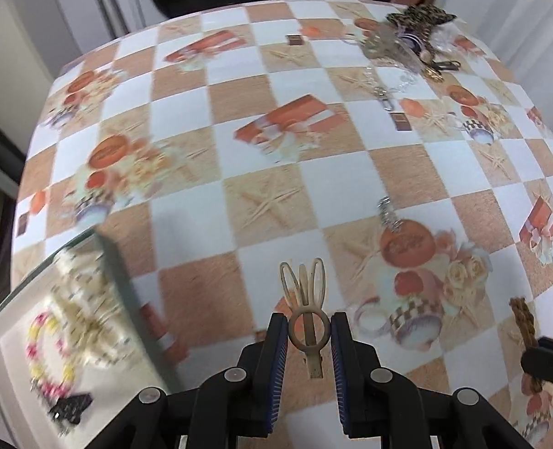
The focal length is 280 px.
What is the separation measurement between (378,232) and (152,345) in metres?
0.195

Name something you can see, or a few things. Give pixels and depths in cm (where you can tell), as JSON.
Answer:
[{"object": "thin tan metal hair clip", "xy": [309, 309], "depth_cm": 12.0}, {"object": "checked tablecloth", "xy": [398, 165], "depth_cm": 24.4}, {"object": "white tray", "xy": [9, 334]}]

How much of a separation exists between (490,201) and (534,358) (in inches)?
7.19

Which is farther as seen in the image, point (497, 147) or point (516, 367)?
point (497, 147)

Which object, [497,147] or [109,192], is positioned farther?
[497,147]

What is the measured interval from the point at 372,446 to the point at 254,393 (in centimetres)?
16.2

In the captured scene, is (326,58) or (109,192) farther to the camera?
(326,58)

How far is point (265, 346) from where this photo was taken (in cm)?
9.4

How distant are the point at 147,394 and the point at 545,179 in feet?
1.498

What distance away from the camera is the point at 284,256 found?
212 millimetres

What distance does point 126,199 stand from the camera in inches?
9.16

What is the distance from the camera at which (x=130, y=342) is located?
165 mm

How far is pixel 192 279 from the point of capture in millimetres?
206

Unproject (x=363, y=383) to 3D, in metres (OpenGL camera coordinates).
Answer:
(0.025, -0.047, -0.071)

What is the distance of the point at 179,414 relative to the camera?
0.214 feet

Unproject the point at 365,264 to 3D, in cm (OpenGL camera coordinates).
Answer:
(6.9, -3.0, -20.9)

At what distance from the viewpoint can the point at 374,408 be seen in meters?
0.064

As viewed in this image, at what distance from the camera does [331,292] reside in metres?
0.201
